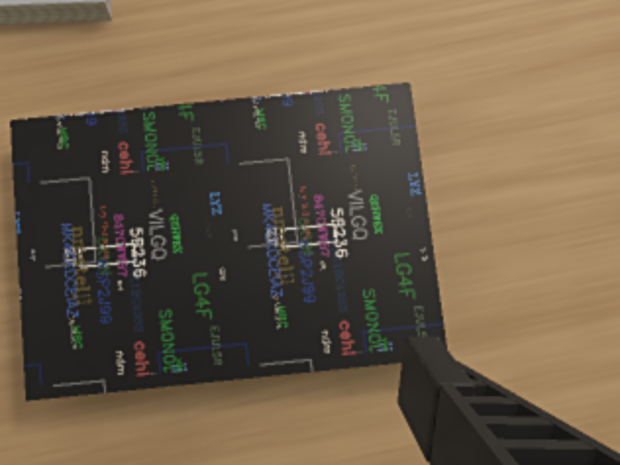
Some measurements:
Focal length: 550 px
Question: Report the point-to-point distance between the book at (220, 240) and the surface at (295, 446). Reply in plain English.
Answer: About 99 mm, straight-line.

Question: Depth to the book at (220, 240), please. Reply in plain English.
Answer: 229 mm.

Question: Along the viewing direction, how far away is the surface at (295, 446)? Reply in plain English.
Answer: Its depth is about 246 mm.

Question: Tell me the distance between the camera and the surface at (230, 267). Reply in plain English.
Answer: Around 228 mm.

